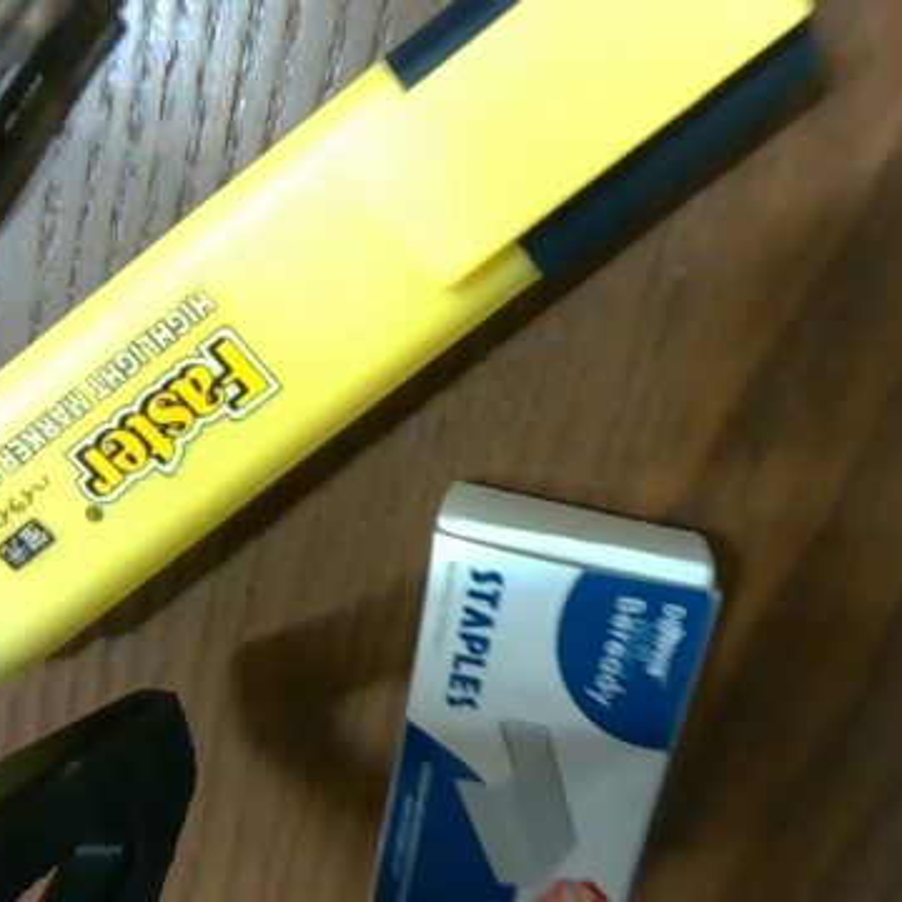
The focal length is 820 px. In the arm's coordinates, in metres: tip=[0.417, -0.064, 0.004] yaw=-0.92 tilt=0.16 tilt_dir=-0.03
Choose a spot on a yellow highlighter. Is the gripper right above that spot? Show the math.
Yellow highlighter: pixel (479, 161)
Where the gripper would land: (565, 739)
Gap right in the image ≈ -0.008 m
Gap up in the image ≈ 0.064 m
Image right, in the arm's axes = (cos(yaw), sin(yaw)) = (cos(-0.92), sin(-0.92)) = (0.606, -0.796)
Image up, in the arm's axes = (-sin(yaw), cos(yaw)) = (0.796, 0.606)
Move = gap right · image right + gap up · image up = -0.008 · (0.606, -0.796) + 0.064 · (0.796, 0.606) = (0.046, 0.045) m
New position = tip + move = (0.417, -0.064) + (0.046, 0.045) = (0.463, -0.019) m
Length of the move = √(0.046² + 0.045²) = 0.064 m
Lined up (within 0.02 m)? 0.064 ≥ 0.02, so no
